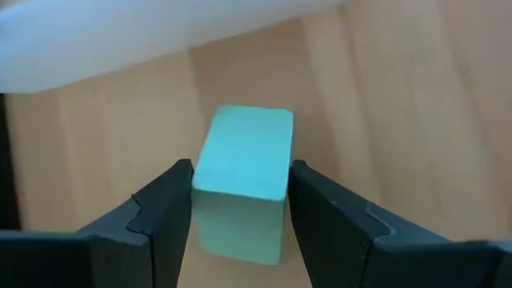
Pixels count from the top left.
1. Looking at this frame, how far are the fingertips from the mint green block? Tell me briefly.
approx 15 millimeters
